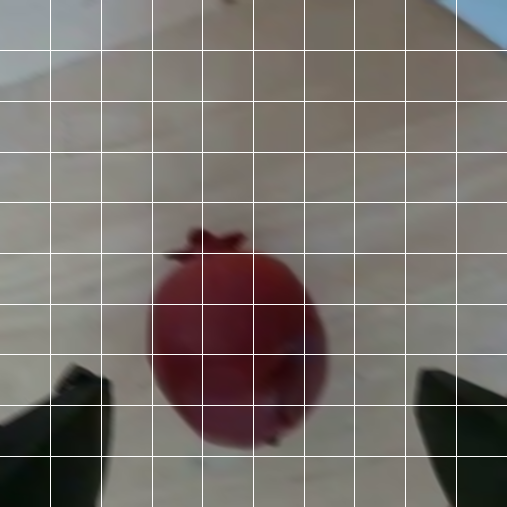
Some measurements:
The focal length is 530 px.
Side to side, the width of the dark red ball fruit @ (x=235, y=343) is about five centimetres.
